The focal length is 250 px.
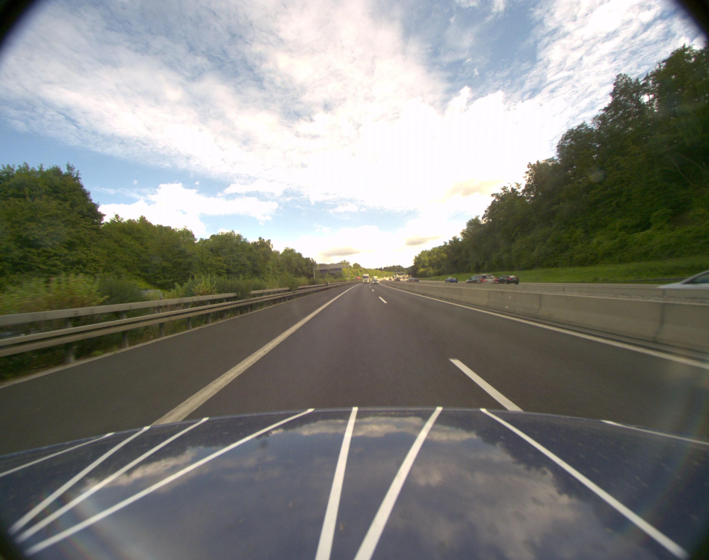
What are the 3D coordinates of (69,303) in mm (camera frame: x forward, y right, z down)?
(6048, -6946, 504)

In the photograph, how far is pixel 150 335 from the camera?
29.1 feet

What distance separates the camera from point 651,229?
41.5 m

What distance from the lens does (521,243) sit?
6628 cm

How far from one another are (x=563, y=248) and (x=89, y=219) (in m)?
80.5

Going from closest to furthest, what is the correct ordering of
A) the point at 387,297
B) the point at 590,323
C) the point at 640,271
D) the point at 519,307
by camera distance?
the point at 590,323
the point at 519,307
the point at 387,297
the point at 640,271

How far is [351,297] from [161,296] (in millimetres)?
15338

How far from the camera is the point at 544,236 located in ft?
200

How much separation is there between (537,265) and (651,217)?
21219 millimetres

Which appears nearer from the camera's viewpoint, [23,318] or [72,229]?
[23,318]

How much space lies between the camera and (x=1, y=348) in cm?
490

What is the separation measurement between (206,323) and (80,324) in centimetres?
498

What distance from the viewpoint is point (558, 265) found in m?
55.8

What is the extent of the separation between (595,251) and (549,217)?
95.5 feet

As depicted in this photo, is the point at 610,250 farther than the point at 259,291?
Yes

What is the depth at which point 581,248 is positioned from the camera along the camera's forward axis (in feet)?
160

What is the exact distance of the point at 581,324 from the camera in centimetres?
709

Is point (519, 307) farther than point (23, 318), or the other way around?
point (519, 307)

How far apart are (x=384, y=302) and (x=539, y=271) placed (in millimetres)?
49425

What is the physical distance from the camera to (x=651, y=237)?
40.0 metres

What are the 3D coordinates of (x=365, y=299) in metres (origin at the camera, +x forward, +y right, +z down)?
(20.07, 0.78, 1.36)

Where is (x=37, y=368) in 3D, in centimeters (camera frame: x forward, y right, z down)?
(541, -691, 185)

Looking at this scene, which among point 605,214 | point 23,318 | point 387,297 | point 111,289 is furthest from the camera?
point 605,214
